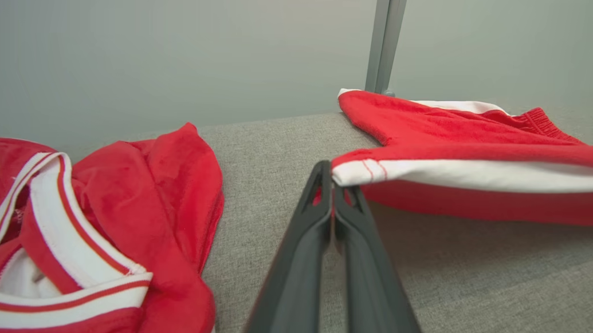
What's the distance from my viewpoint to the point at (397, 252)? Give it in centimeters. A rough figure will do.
Maybe 18 centimeters.
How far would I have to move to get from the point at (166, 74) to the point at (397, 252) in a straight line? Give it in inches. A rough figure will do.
roughly 19 inches
